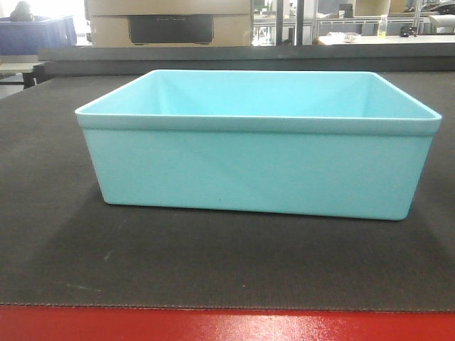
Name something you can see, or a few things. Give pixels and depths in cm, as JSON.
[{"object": "dark blue crate background", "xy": [16, 37], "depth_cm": 174.4}, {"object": "beige machine with black panel", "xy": [112, 23], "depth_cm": 104.9}]
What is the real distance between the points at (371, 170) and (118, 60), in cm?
95.4
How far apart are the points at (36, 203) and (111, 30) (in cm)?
83.5
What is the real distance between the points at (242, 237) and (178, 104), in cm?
29.5
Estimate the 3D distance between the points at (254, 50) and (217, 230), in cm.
82.3
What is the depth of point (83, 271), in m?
0.274
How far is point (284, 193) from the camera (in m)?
0.328
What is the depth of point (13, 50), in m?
1.782
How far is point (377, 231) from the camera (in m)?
0.317
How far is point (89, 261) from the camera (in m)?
0.284
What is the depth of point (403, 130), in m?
0.284
